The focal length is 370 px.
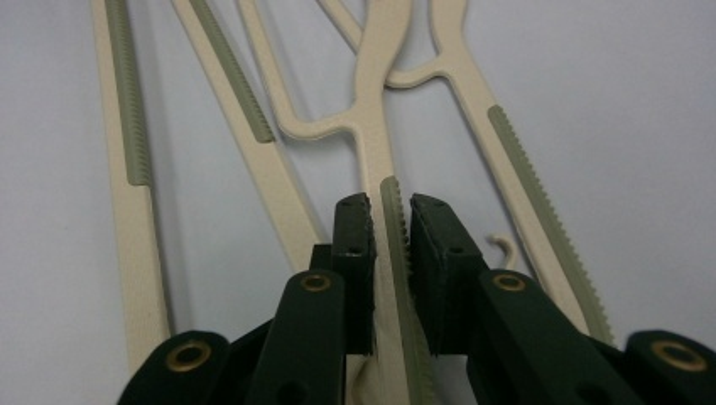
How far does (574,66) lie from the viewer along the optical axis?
0.134 m

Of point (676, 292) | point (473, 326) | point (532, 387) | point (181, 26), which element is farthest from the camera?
point (181, 26)

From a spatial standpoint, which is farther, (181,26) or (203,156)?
(181,26)

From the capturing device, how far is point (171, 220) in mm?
121

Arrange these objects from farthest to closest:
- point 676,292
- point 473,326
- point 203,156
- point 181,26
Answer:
point 181,26 → point 203,156 → point 676,292 → point 473,326

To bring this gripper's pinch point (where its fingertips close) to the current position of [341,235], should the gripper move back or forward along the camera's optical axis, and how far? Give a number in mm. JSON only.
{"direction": "back", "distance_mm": 33}

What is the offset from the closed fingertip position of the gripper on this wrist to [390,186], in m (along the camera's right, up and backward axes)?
(0.000, 0.011, 0.014)

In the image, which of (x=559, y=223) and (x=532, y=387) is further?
(x=559, y=223)

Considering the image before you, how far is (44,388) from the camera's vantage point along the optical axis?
0.339ft

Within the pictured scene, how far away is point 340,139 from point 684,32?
0.135 meters

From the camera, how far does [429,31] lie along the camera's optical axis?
0.145 m

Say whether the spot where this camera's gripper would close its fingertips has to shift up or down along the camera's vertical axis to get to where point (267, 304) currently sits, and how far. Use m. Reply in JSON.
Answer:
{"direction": "down", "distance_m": 0.023}

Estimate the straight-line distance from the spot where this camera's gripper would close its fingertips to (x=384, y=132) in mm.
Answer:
28

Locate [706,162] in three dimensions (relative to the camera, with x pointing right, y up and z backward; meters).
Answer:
(0.111, 0.013, -0.116)

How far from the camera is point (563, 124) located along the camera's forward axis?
125 millimetres

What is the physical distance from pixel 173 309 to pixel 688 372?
118 millimetres

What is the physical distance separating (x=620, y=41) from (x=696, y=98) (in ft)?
0.107

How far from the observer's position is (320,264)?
8.0 cm

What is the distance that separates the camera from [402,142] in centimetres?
12.5

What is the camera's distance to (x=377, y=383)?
0.271ft

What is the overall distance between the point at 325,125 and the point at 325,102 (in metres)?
0.027

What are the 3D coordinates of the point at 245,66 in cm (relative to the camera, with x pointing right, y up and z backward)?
(-4.4, 5.3, -14.4)

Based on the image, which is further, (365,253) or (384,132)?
(384,132)

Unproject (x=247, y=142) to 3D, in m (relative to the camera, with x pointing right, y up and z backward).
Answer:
(-0.038, 0.021, -0.128)

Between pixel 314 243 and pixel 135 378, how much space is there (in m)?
0.044

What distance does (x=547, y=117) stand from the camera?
126 millimetres

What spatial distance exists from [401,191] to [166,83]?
0.106 metres
